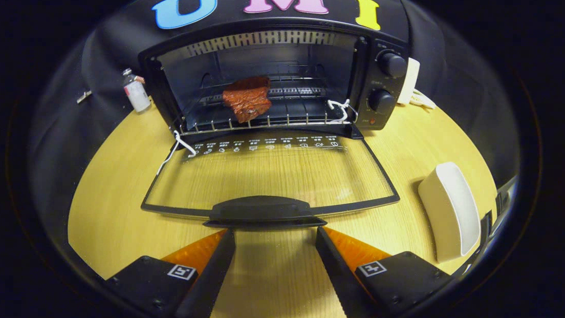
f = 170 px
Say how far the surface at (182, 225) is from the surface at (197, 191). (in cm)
About 5.6 cm.
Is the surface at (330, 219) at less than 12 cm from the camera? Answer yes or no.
No.
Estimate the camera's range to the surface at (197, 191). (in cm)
About 19.2 cm.
